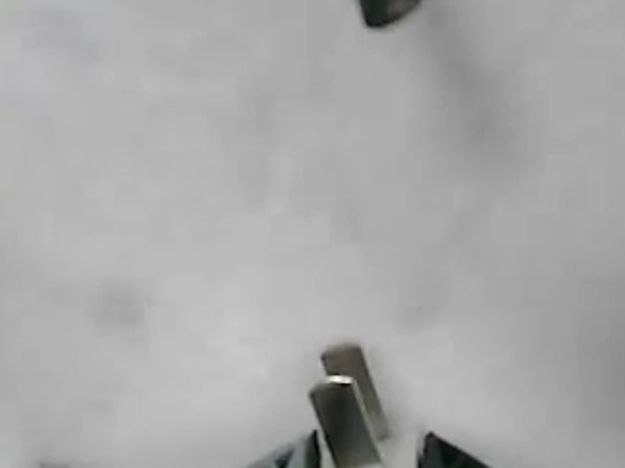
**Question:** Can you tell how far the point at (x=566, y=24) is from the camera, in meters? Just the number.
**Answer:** 0.102

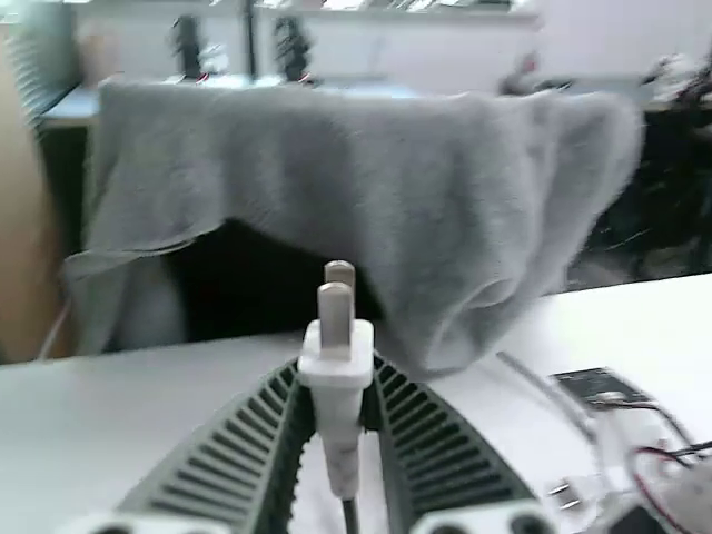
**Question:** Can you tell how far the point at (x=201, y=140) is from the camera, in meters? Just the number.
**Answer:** 0.425

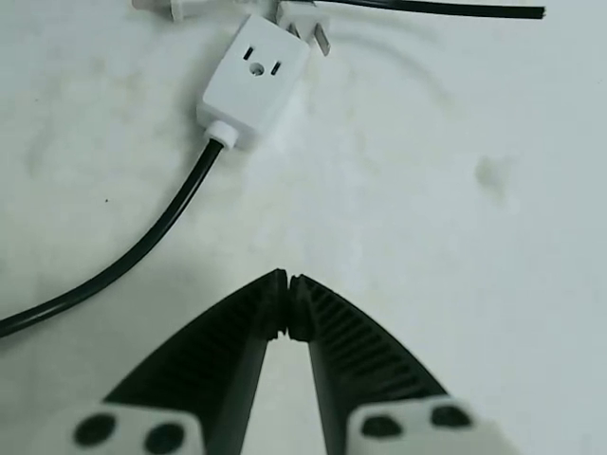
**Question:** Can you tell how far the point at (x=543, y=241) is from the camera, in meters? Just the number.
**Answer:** 0.206

